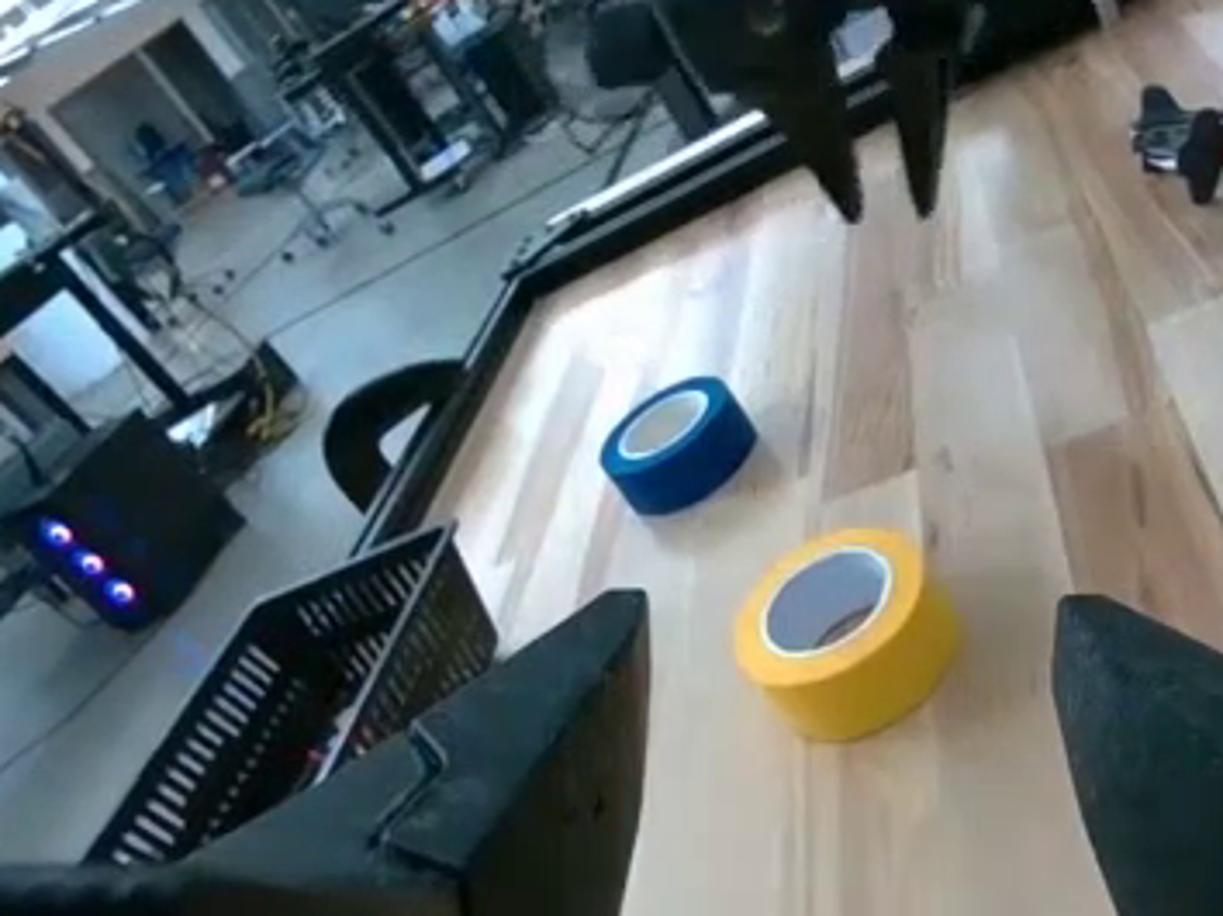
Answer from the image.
Suppose two copies of the yellow tape roll located at <844, 630> slid sideways at the same speed in opposite directions. Which way, right or left, is the one that exits the photo first going? right
If this photo were flipped left-to-right, on which side would the yellow tape roll located at <844, 630> appear, right or left? left
